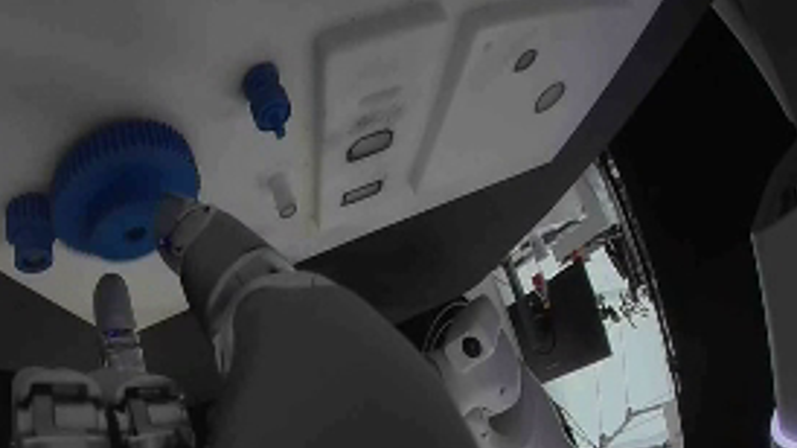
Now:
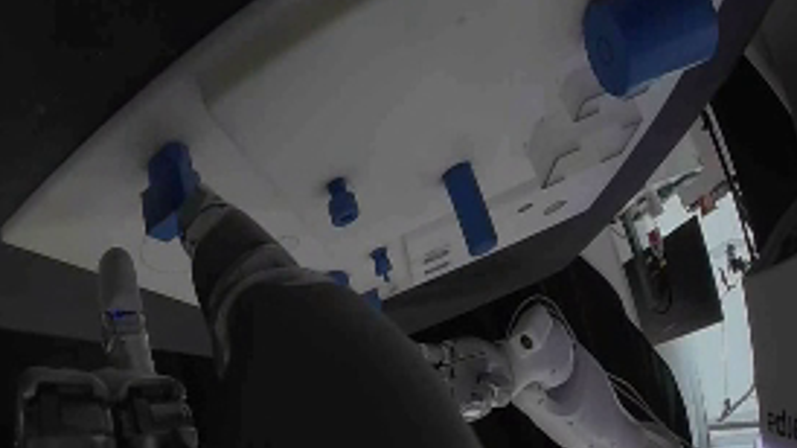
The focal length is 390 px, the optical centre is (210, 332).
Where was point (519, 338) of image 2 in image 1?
[459, 345]
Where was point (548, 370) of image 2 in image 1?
[495, 390]
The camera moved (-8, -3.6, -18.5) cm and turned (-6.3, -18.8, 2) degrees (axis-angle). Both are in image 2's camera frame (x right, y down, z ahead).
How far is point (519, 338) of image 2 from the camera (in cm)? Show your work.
Same point in image 1: (459, 345)
Lens distortion: too large to triangulate
Estimated depth: about 41.3 cm
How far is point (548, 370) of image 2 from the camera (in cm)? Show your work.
Same point in image 1: (495, 390)
Lens distortion: too large to triangulate
Estimated depth: about 39.4 cm
